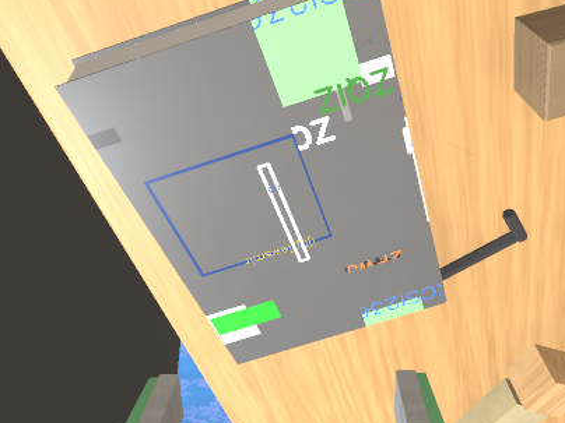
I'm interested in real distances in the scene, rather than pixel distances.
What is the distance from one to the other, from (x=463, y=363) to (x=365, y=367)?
0.231ft

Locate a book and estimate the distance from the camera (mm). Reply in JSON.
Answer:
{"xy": [270, 161], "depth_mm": 231}

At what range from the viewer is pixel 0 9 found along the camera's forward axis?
0.700 feet

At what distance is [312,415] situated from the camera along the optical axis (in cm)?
39.5

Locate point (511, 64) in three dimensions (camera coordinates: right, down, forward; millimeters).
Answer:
(104, -67, 239)

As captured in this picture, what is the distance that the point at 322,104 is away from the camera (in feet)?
0.709

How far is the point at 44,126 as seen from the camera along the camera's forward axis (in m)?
0.839

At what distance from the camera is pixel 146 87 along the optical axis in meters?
0.207

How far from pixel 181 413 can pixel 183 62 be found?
4.78 inches

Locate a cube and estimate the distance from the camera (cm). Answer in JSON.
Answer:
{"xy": [546, 380], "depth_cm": 34.7}

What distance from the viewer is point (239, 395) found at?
0.373m

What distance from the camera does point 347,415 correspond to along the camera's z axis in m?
0.399

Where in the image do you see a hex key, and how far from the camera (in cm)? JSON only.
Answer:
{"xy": [488, 247], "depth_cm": 30.1}

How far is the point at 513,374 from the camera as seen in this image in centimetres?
37.4

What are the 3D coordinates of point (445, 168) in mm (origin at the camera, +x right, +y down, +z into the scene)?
(83, -22, 271)
